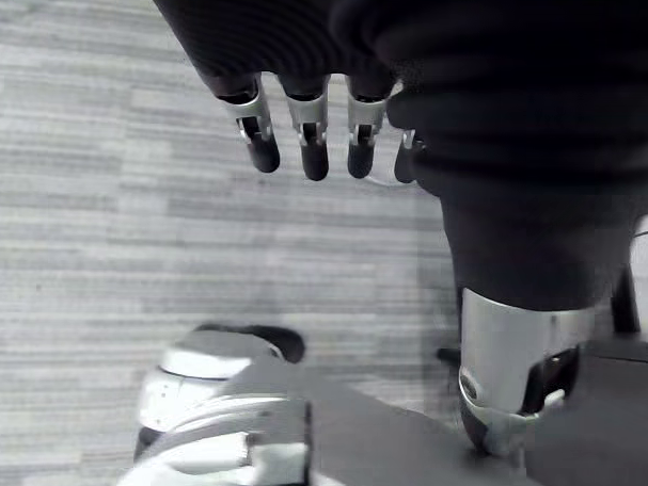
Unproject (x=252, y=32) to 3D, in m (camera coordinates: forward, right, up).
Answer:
(0.075, -0.016, 0.048)

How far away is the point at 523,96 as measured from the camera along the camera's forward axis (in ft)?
0.156

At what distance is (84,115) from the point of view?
616 millimetres

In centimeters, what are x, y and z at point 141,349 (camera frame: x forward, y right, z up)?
(53.7, -30.4, -17.8)

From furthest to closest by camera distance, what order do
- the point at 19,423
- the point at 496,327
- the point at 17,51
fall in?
the point at 17,51 > the point at 19,423 > the point at 496,327

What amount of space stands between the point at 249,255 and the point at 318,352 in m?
0.225

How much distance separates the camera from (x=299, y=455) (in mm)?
121

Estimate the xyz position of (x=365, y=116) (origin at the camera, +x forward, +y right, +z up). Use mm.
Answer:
(152, 20, 59)

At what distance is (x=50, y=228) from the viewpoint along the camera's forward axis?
55.7 centimetres

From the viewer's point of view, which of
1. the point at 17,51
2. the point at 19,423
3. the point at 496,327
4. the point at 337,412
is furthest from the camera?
the point at 17,51

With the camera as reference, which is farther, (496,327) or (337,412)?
(337,412)

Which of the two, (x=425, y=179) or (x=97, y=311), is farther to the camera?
(x=97, y=311)

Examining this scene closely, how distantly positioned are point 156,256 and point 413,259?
0.496 metres

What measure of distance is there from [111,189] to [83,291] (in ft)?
0.609

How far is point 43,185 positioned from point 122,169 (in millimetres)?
127

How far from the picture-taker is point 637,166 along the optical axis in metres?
0.045

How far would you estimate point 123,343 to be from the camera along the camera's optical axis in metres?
0.534

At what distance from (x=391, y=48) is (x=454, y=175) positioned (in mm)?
25

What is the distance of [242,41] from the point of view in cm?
7.9

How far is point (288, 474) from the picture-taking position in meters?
0.117

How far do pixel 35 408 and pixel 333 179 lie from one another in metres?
0.635

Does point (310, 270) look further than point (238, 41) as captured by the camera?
Yes

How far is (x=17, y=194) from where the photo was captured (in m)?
0.561
